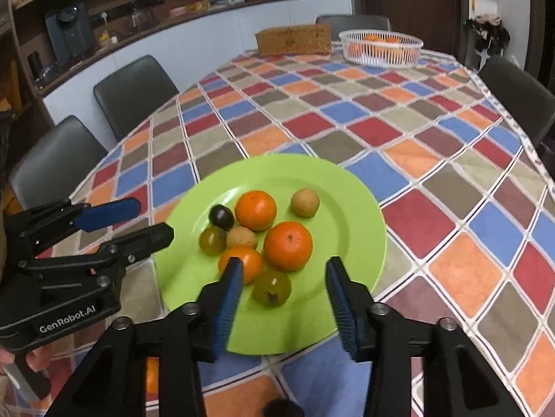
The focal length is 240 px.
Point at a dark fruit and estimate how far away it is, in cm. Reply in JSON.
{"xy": [221, 217], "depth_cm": 22.6}
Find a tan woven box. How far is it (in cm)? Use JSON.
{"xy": [299, 39], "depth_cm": 67.4}
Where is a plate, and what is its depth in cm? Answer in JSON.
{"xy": [347, 227], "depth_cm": 21.3}
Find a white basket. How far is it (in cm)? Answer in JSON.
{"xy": [403, 53], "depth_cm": 52.3}
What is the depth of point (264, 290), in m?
0.17
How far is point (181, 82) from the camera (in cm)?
116.0
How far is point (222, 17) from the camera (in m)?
1.33
